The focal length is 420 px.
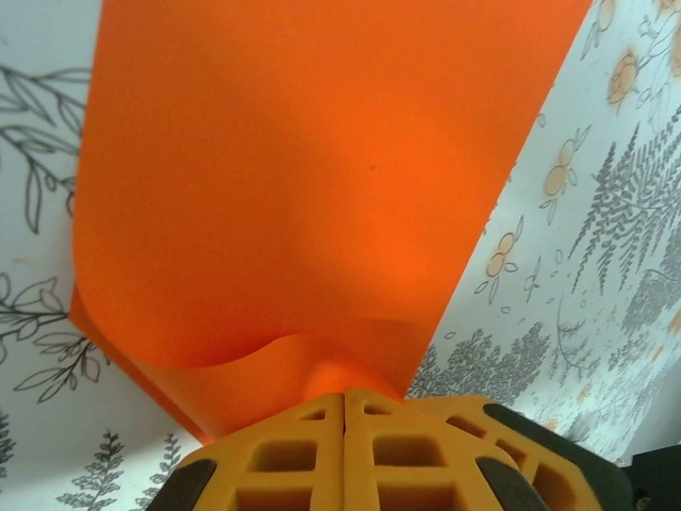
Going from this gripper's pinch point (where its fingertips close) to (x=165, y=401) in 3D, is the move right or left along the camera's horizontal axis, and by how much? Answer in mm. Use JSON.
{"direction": "left", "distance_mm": 36}

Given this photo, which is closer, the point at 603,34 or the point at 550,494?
the point at 550,494

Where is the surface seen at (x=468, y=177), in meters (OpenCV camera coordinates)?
(0.036, -0.021, 0.114)

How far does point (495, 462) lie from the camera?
6.1 centimetres

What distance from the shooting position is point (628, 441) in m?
0.52

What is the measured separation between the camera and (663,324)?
0.36 metres

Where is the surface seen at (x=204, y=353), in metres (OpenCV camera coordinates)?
(-0.026, 0.020, 0.084)

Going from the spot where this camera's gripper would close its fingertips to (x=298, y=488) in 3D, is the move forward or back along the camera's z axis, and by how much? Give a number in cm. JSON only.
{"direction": "back", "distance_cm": 3.5}

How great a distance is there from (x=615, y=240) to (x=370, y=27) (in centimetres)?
18.9

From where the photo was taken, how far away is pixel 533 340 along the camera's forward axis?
0.19m

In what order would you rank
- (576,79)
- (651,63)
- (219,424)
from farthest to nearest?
(651,63) → (576,79) → (219,424)

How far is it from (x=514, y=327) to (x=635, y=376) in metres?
0.30

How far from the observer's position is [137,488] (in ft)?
0.29

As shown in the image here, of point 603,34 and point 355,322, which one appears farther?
point 603,34

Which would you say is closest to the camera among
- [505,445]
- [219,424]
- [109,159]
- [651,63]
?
[109,159]

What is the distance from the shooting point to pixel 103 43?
0.183 feet

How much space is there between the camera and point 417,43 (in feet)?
0.28

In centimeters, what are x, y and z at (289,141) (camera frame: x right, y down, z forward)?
(-0.8, -2.1, 7.7)

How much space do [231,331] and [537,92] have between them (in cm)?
10.6

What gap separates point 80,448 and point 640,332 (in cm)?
37.5

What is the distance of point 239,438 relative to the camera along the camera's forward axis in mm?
70

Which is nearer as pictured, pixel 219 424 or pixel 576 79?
pixel 219 424

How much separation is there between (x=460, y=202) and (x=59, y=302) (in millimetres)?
95

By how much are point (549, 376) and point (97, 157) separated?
0.781ft

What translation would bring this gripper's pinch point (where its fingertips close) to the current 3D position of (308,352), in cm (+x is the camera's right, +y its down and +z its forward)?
(-0.9, -1.2, 0.6)

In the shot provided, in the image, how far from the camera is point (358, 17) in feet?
0.25

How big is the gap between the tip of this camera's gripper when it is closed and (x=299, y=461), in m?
0.02
